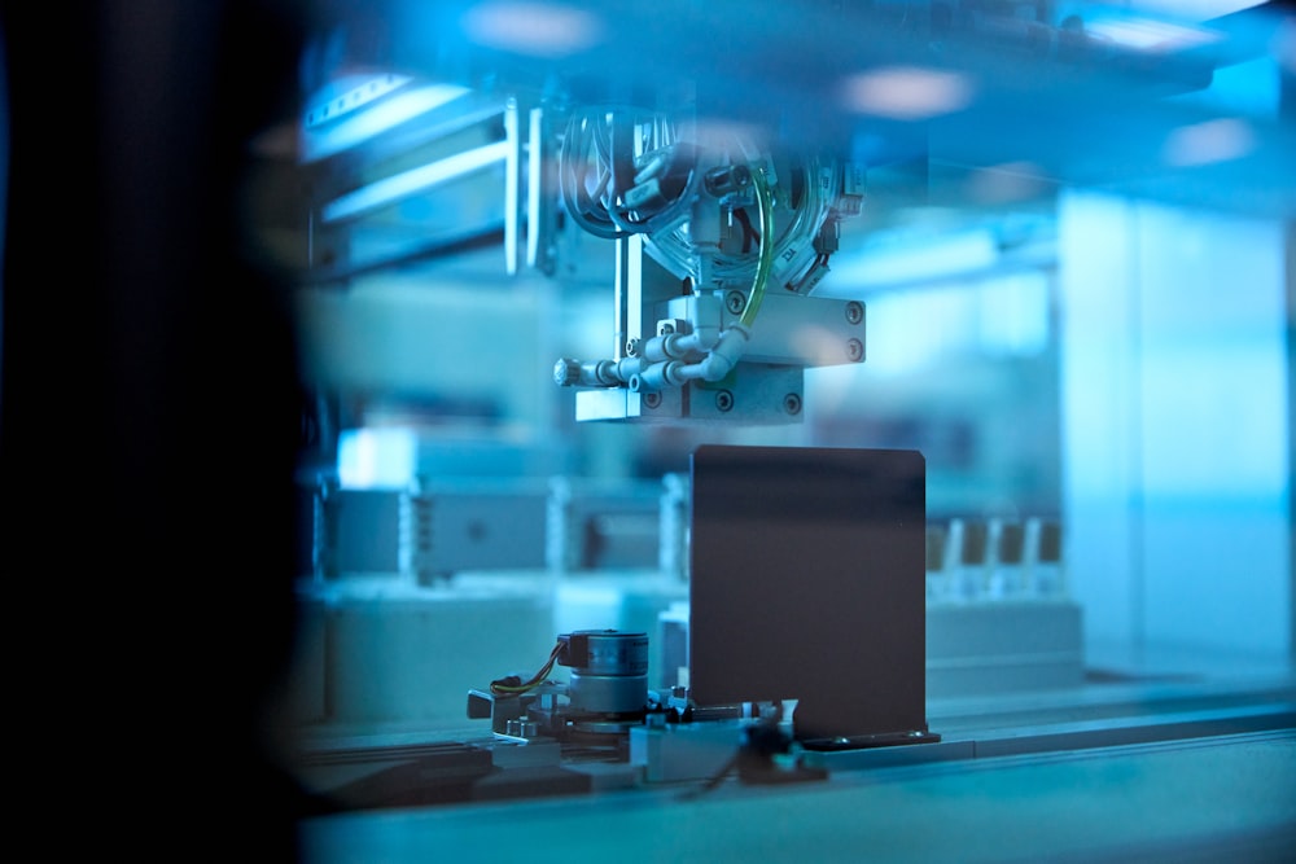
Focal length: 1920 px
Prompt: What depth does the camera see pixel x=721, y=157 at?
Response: 98.8cm

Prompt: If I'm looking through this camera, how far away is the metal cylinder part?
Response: 95.2cm

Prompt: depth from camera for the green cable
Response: 97.5cm

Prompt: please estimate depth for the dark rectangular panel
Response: 96.0cm

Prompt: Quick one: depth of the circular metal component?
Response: 95.3cm

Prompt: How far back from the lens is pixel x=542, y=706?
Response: 98.0cm

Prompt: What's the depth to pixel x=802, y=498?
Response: 95.9cm

